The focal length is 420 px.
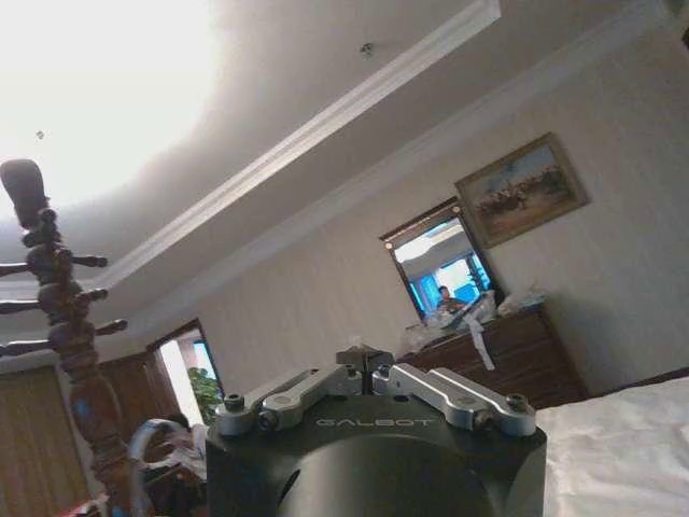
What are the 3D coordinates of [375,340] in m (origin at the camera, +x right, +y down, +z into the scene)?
(0.319, 0.713, 3.785)

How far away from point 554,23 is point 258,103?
6.705 feet

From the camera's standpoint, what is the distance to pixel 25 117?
189.0cm

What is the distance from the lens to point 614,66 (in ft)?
9.985

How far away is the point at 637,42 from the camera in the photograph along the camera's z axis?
2.987 metres

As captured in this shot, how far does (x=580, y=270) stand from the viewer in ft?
10.238

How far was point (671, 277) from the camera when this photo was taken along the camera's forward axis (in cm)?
288.0

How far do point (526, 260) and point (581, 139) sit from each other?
0.982 meters

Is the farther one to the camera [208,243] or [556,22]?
[208,243]

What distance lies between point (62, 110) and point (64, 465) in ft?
13.618

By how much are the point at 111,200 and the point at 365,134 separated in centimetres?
184.1

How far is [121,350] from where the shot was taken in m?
4.988

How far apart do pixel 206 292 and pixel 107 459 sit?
4019 mm

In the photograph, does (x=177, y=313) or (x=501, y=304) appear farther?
(x=177, y=313)

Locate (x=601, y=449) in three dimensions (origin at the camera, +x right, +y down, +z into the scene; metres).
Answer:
(0.662, 0.476, 1.054)

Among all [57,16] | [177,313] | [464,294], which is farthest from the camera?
[177,313]

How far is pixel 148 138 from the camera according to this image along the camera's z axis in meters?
2.375

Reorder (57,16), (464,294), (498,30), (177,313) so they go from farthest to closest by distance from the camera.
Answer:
(177,313) → (464,294) → (498,30) → (57,16)

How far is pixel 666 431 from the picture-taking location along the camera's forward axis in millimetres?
1017

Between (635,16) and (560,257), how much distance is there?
1.791 metres

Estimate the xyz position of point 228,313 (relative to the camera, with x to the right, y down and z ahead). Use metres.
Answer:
(-1.204, 0.571, 4.575)

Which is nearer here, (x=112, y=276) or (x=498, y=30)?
(x=498, y=30)

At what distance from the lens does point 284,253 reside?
425.8 cm
